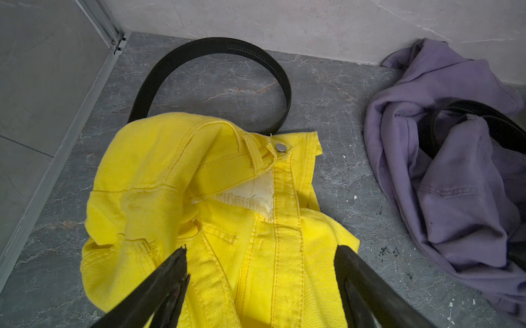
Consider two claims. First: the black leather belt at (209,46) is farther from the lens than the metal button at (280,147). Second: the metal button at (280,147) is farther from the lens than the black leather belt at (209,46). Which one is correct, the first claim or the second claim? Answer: the first claim
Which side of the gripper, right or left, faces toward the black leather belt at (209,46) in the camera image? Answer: left
